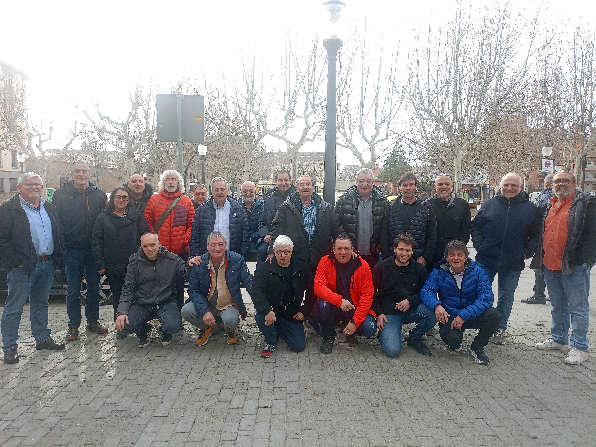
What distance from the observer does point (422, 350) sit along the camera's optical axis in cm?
452

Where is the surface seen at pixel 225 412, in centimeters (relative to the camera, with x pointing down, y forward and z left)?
(157, 328, 60)

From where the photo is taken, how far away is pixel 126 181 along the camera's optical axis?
83.5 feet

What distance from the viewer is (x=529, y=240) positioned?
4816 mm

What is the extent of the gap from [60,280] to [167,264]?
263 centimetres

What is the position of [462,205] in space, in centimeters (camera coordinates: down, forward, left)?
(-23, 504, -210)

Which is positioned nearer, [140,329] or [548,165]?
[140,329]

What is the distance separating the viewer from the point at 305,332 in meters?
5.30

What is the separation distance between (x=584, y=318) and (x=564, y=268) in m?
0.59

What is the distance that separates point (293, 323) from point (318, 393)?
115cm

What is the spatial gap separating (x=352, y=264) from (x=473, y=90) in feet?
41.3

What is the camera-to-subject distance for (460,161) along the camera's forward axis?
57.7 ft

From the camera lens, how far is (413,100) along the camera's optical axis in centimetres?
1552

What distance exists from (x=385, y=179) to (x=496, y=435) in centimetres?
4759

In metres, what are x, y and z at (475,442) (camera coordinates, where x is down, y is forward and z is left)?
(1.59, 2.87, -1.29)

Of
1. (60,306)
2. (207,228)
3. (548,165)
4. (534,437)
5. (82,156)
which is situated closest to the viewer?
(534,437)

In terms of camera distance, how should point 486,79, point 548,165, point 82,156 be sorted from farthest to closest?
point 82,156, point 548,165, point 486,79

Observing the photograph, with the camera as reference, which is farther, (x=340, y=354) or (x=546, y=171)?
(x=546, y=171)

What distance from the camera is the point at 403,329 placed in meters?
5.42

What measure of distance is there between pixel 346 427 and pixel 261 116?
16899 millimetres

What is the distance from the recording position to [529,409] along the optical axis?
3.33 metres

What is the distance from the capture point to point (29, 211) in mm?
4484

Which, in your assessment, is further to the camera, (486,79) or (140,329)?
(486,79)
